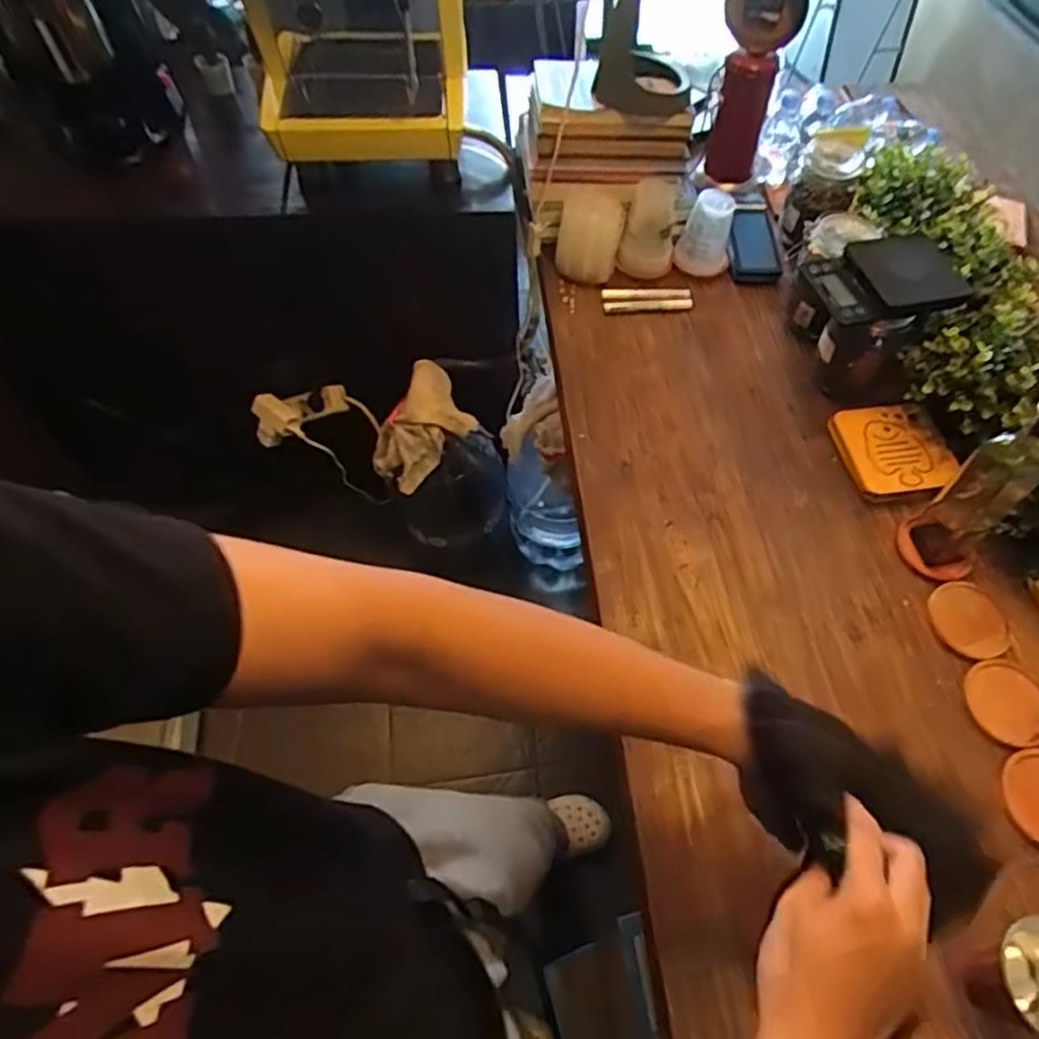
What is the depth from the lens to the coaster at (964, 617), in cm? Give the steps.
Opposite edges: (930, 622), (1007, 622)
Actual size parallel to the image plane ≈ 9.3 cm
Apparent size = 1007 - 930 = 77 px
Focal length ≈ 690 px
Depth = focal length * actual size / apparent size = 690 * 9.3 / 77 = 83.3 cm
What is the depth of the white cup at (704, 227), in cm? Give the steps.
Opposite edges: (717, 188), (697, 279)
Actual size parallel to the image plane ≈ 15.4 cm
Apparent size = sqrt((717 - 697)^2 + (279 - 188)^2) = 93 px
Depth = focal length * actual size / apparent size = 690 * 15.4 / 93 = 114.3 cm
